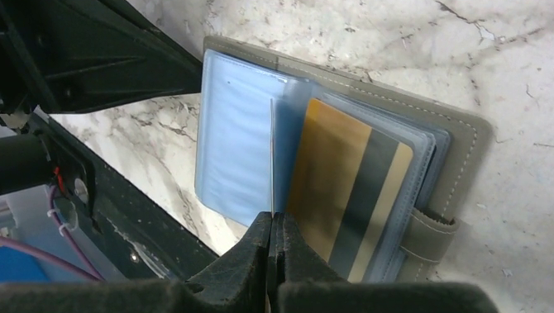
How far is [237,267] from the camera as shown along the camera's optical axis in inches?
3.32

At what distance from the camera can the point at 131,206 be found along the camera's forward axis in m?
0.345

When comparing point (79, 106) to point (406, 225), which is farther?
point (79, 106)

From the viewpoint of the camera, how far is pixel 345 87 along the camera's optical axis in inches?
6.42

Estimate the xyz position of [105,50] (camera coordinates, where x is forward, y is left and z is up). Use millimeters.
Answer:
(190, 88, 54)

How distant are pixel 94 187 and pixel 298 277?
370mm

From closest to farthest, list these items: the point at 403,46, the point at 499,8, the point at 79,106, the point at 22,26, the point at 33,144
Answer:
the point at 499,8
the point at 403,46
the point at 22,26
the point at 79,106
the point at 33,144

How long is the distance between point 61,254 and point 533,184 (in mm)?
616

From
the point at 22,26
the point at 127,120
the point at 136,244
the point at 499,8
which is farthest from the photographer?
the point at 136,244

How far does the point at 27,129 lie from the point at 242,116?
0.387m

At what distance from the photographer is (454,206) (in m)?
0.142

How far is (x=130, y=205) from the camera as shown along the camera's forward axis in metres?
0.345

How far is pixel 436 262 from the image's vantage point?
149mm

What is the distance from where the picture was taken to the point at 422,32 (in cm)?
13.6

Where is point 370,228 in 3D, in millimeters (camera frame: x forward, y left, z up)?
(150, -40, -31)

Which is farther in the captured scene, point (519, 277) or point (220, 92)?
point (220, 92)

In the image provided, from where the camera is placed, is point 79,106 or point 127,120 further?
point 127,120

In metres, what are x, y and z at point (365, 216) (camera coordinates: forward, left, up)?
(0.150, -0.038, -0.026)

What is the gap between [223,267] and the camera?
0.085 metres

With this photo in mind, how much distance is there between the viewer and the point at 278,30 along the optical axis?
0.180 m

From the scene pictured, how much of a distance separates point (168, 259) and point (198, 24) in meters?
0.207

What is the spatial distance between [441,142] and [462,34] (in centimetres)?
3.9

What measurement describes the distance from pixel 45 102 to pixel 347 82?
155 millimetres
